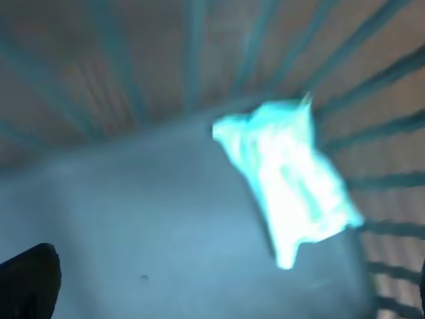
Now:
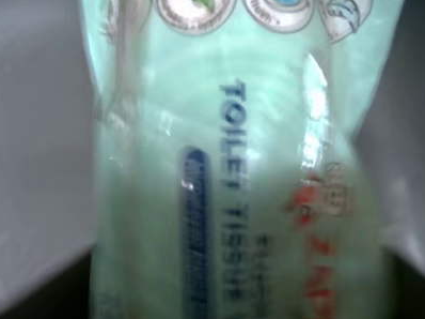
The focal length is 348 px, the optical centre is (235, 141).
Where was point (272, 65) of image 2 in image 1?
[276, 137]
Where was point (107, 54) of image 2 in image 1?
[226, 134]
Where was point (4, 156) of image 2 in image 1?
[187, 167]
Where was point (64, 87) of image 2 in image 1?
[208, 144]
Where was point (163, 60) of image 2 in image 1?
[245, 136]
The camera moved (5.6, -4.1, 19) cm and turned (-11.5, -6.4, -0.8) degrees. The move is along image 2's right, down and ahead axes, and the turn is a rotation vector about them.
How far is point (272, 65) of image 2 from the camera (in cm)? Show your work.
Match in image 1: (276, 137)
Lens distortion: small
Corrected for the turn = (276, 137) rotated by (11.5, 6.4, 0.8) degrees = (318, 66)
Shift in x = 318 - 272 = 46 px
Pixels from centre = 318 - 235 = 83 px
Depth = (focal length · move right - pixels from centre · move ahead) / shift = (348 · 5.6 - 83 · 19) / 46 = (1948.8 - 1577) / 46 = 371.8 / 46 = 8.1 cm
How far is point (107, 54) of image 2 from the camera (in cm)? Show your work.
Match in image 1: (226, 134)
Lens distortion: small
Corrected for the turn = (226, 134) rotated by (11.5, 6.4, 0.8) degrees = (266, 63)
Shift in x = 266 - 107 = 159 px
Pixels from centre = 266 - 235 = 31 px
Depth = (focal length · move right - pixels from centre · move ahead) / shift = (348 · 5.6 - 31 · 19) / 159 = (1948.8 - 589) / 159 = 1359.8 / 159 = 8.6 cm
